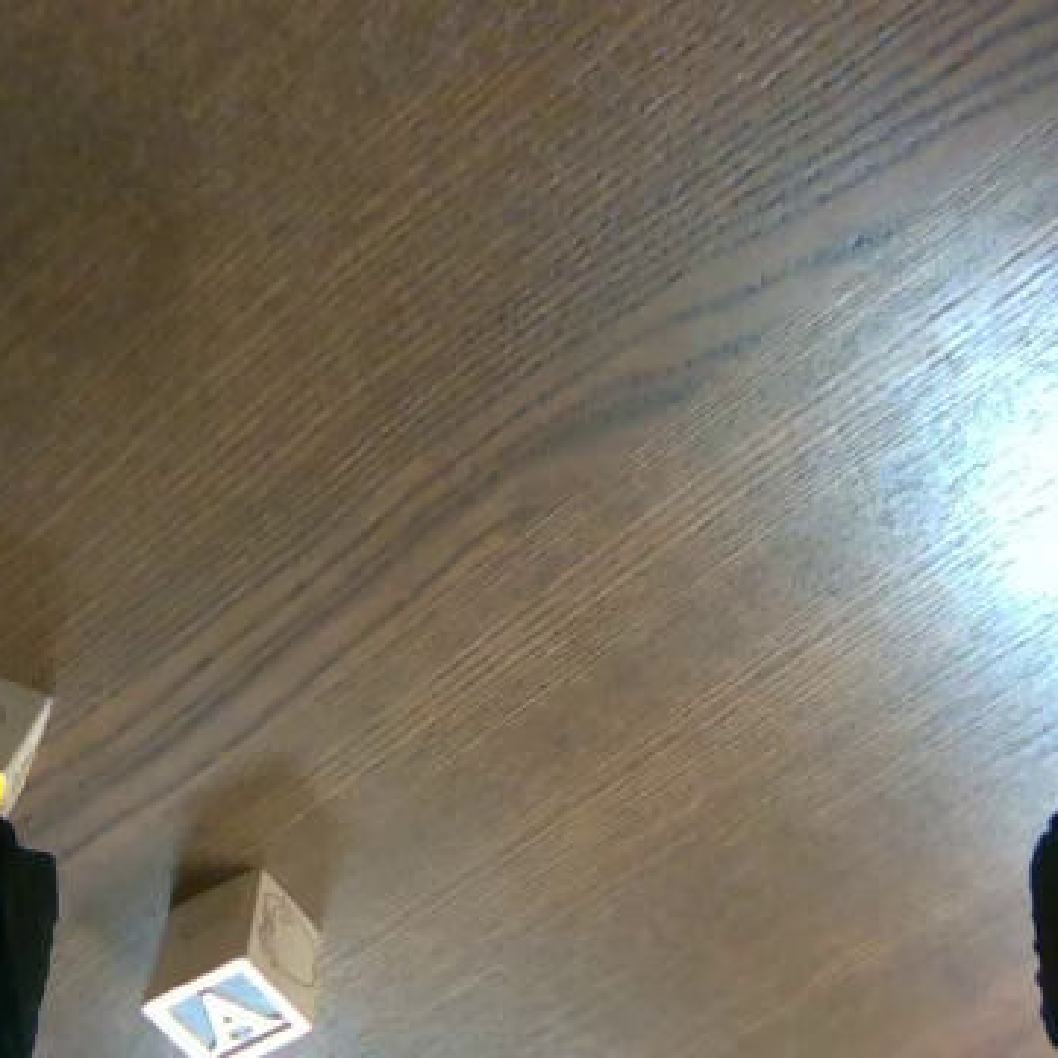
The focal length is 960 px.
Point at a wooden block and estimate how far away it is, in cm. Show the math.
Pixel: (230, 997)
Edge pixels: (157, 963), (315, 963)
Size in pixels = 315 - 157 = 158 px
True size: about 3.9 cm
Distance from the camera = focal length * true size / size in pixels = 960 * 3.9 / 158 = 23.7 cm
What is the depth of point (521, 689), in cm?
23.5
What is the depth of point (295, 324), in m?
0.196
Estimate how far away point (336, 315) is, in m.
0.196
